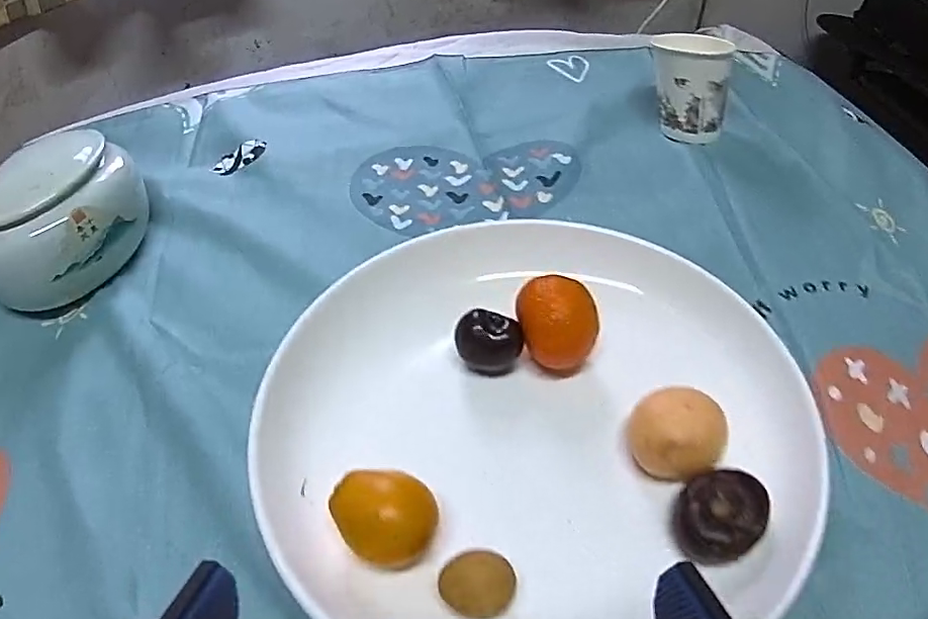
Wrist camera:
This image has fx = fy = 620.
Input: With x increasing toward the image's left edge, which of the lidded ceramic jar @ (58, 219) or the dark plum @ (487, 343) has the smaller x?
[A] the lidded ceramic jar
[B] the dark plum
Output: B
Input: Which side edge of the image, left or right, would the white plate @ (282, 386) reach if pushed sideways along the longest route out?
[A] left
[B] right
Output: B
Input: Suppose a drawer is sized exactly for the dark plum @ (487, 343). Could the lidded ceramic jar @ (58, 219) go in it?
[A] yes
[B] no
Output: B
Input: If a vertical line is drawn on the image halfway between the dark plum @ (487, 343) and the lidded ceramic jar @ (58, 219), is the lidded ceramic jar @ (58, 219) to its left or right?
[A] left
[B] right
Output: A
